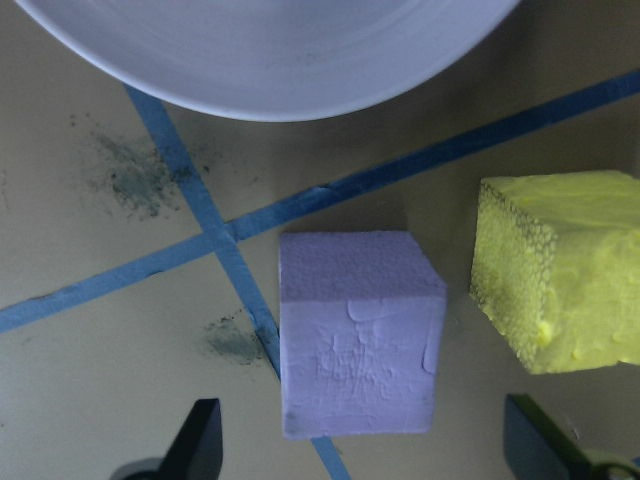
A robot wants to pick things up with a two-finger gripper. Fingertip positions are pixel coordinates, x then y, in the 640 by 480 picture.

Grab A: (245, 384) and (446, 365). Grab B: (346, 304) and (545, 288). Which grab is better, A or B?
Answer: A

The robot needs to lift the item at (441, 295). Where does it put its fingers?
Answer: [[247, 331], [448, 305]]

